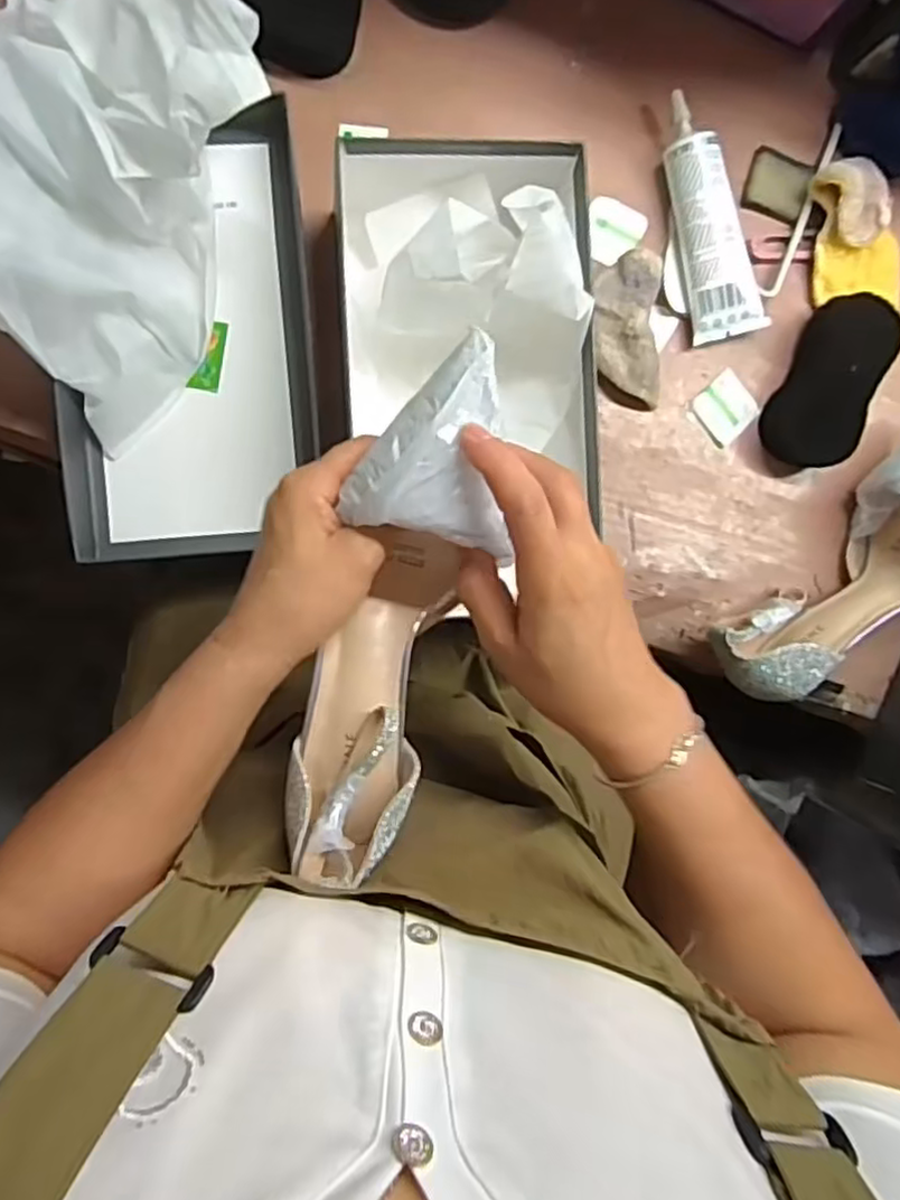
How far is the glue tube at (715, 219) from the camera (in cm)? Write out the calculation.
Edge pixels: (672, 91), (741, 337)
Real size ≈ 18.9 cm
Apparent size = √((741 - 672)² + (337 - 91)²) = 255 px
Focal length ≈ 760 px
Depth = focal length × real size / apparent size = 760 × 18.9 / 255 = 56.3 cm
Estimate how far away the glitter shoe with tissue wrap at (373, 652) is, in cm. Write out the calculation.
Edge pixels: (461, 341), (355, 889)
Real size ≈ 26.4 cm
Apparent size = √((461 - 355)² + (889 - 341)²) = 558 px
Depth = focal length × real size / apparent size = 760 × 26.4 / 558 = 36.0 cm
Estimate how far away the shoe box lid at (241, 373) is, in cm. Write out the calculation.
Edge pixels: (212, 131), (244, 551)
Real size ≈ 29.3 cm
Apparent size = √((244 - 212)² + (551 - 131)²) = 421 px
Depth = focal length × real size / apparent size = 760 × 29.3 / 421 = 52.9 cm
